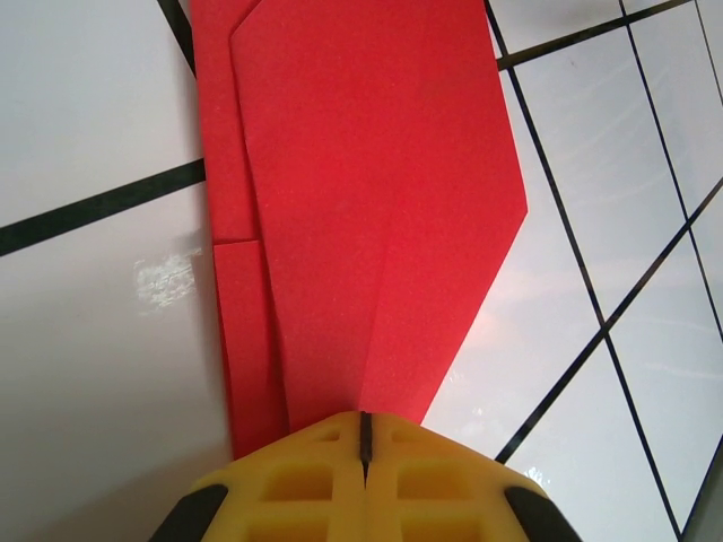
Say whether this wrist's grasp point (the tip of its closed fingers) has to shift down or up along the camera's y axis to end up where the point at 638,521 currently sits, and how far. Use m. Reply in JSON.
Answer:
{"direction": "down", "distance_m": 0.057}

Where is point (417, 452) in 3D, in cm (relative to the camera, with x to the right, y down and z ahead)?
(1.0, 3.0, 7.4)

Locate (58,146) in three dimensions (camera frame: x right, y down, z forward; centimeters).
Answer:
(-4.9, -2.1, 7.1)

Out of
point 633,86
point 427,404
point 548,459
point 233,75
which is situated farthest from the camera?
point 633,86

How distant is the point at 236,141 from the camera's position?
0.086m

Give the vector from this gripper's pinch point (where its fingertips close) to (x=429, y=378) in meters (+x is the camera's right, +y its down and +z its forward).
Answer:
(0.015, -0.009, 0.013)

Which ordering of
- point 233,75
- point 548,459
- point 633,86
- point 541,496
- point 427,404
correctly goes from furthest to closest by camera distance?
1. point 633,86
2. point 548,459
3. point 427,404
4. point 233,75
5. point 541,496

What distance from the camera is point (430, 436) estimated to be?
3.12 inches

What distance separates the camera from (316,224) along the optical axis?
0.092 m

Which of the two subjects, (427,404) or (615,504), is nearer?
(427,404)

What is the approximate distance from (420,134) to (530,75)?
64 millimetres

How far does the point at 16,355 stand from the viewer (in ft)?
0.217

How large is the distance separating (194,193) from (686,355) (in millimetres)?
220

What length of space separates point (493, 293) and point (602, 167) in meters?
0.085

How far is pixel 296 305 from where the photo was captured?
3.47 inches

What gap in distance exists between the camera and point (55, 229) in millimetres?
70

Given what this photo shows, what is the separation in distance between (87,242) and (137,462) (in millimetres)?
37

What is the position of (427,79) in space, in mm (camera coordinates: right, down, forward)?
(18, -51, 118)

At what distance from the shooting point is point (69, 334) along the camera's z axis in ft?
0.230

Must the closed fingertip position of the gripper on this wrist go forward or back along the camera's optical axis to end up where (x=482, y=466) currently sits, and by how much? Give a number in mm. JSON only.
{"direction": "back", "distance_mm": 25}

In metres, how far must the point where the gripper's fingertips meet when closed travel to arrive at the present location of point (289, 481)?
0.025

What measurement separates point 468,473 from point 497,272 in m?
0.071

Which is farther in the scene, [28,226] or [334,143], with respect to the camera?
[334,143]

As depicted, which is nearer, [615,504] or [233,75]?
[233,75]

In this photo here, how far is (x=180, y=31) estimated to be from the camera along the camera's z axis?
0.084m

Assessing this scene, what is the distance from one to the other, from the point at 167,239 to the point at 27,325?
0.97 inches

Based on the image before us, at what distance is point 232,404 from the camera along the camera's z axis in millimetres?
82
